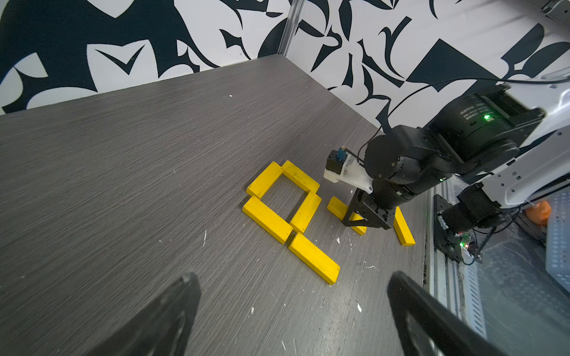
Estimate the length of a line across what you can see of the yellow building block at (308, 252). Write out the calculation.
True size ≈ 9.0 cm
Edges: (293, 239), (337, 277)
Apparent size = √((337 - 293)² + (277 - 239)²) = 58 px
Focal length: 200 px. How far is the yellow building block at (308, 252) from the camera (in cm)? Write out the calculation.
Depth = focal length × true size / apparent size = 200 × 9.0 / 58 = 31.0 cm
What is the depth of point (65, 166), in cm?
28.2
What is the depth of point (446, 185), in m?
0.674
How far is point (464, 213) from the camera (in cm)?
48.4
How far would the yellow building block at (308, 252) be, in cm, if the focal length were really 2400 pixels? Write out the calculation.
Depth = focal length × true size / apparent size = 2400 × 9.0 / 58 = 372.4 cm
